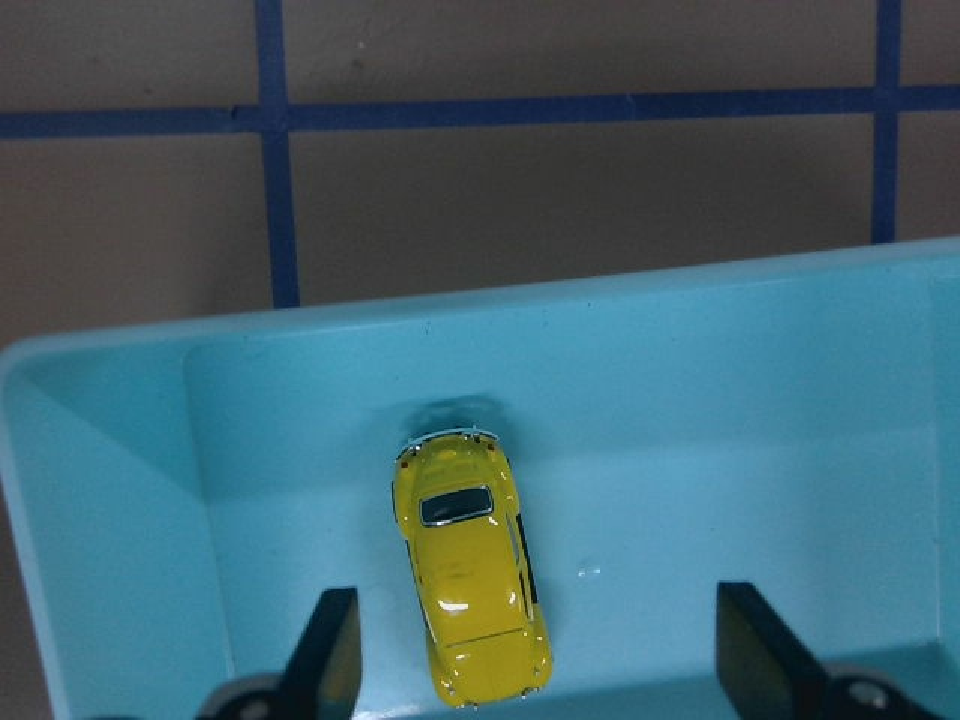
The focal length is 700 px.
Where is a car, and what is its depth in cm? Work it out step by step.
Pixel: (455, 491)
Endpoints: (412, 578), (527, 554)
Size in pixels = √((527 - 412)² + (578 - 554)²) = 117 px
Actual size ≈ 4.2 cm
Distance from the camera = focal length · actual size / size in pixels = 700 · 4.2 / 117 = 25.1 cm
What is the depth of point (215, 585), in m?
0.275
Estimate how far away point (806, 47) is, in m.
0.269
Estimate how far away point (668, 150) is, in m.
0.271
